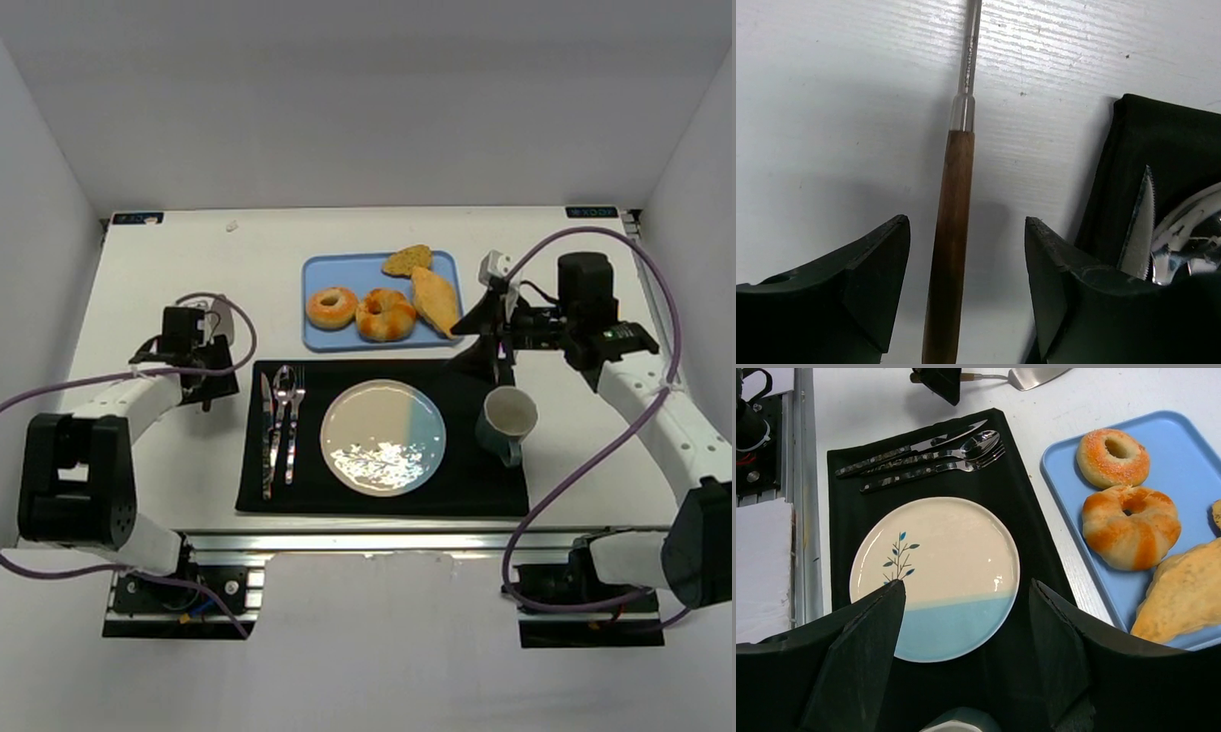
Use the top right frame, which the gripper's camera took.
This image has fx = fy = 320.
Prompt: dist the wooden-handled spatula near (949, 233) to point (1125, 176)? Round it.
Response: approx 9cm

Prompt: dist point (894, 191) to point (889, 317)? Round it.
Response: approx 7cm

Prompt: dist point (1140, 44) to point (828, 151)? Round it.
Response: approx 16cm

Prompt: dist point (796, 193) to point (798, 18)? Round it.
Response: approx 8cm

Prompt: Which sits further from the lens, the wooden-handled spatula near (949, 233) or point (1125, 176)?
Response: I'd go with point (1125, 176).

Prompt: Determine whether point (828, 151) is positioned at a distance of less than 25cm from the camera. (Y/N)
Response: Y

